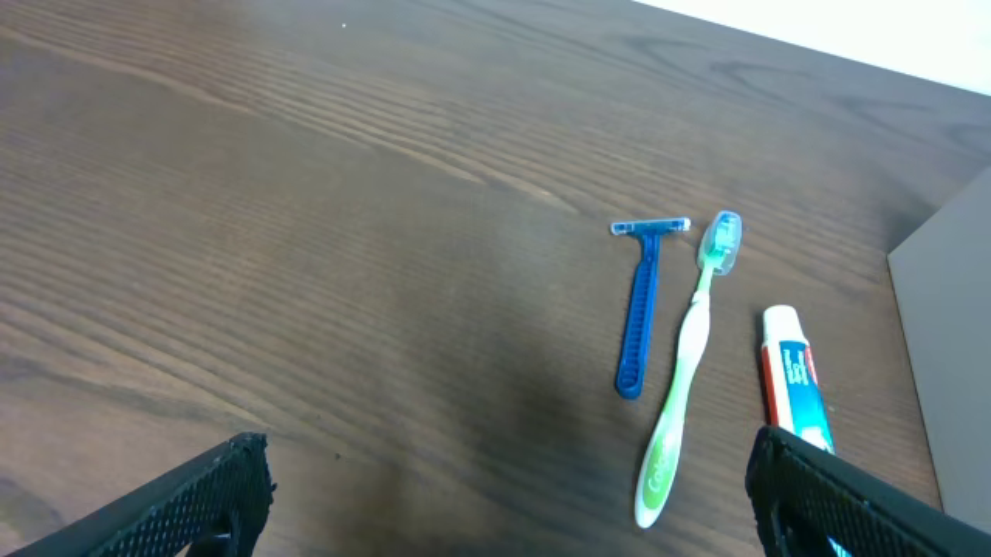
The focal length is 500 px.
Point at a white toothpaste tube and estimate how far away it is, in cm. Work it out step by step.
Position in the image: (793, 387)
Opposite edges: (764, 386), (817, 376)
Apparent span = sqrt((817 - 764)^2 + (386 - 376)^2) = 54 px
True span ≈ 2.4 cm
Depth = focal length * true span / apparent span = 500 * 2.4 / 54 = 22.2 cm
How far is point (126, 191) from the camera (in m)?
0.273
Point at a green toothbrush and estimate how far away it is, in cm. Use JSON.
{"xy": [685, 378], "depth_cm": 24.1}
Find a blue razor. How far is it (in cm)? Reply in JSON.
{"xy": [638, 310], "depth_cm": 26.2}
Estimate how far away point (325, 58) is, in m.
0.380
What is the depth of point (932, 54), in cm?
48.3
